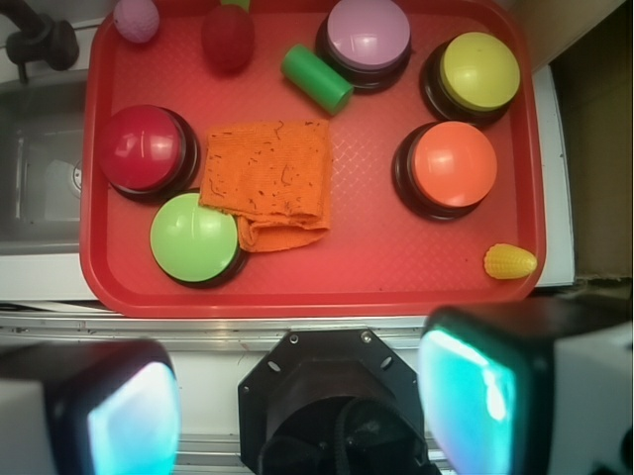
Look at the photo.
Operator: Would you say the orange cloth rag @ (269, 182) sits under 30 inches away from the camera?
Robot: yep
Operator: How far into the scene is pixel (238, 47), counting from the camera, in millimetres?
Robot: approx. 273 millimetres
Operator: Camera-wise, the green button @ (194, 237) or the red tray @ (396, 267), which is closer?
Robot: the green button
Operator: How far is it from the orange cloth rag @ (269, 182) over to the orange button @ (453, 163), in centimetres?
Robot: approx. 15.1 centimetres
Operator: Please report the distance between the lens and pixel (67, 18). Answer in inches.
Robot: approx. 11.4 inches
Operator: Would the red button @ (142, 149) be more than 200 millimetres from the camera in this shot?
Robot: yep
